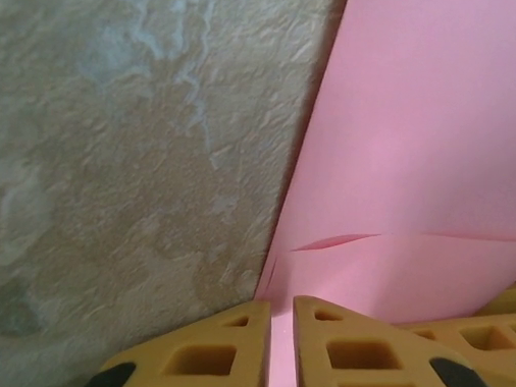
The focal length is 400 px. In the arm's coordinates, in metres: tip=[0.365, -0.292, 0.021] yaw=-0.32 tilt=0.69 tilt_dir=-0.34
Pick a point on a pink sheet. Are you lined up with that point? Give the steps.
Pink sheet: at (432, 184)
Going straight down, the gripper lands at: (274, 310)
Offset right in the picture ≈ 0.059 m
Offset up in the picture ≈ 0.015 m
Picture right, in the arm's axes = (cos(yaw), sin(yaw)) = (cos(-0.32), sin(-0.32)) = (0.949, -0.315)
Picture up, in the arm's axes = (-sin(yaw), cos(yaw)) = (0.315, 0.949)
Move = offset right × picture right + offset up × picture up = 0.059 × (0.949, -0.315) + 0.015 × (0.315, 0.949) = (0.061, -0.004) m
New position = tip + move = (0.365, -0.292) + (0.061, -0.004) = (0.426, -0.296) m
Distance to move = √(0.061² + (-0.004)²) = 0.061 m
Lined up (within 0.02 m)? 0.061 ≥ 0.02, so no
